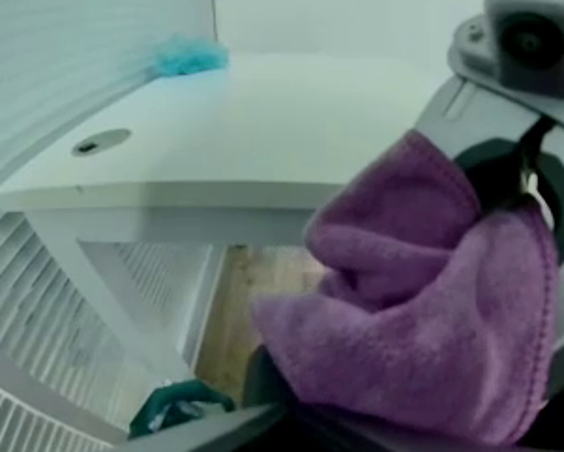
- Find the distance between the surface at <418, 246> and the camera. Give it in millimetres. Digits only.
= 105
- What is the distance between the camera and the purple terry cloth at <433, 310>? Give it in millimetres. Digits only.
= 91
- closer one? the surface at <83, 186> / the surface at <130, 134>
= surface at <83, 186>
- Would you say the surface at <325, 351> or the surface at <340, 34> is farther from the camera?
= surface at <340, 34>
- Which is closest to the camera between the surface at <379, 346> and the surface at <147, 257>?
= surface at <379, 346>
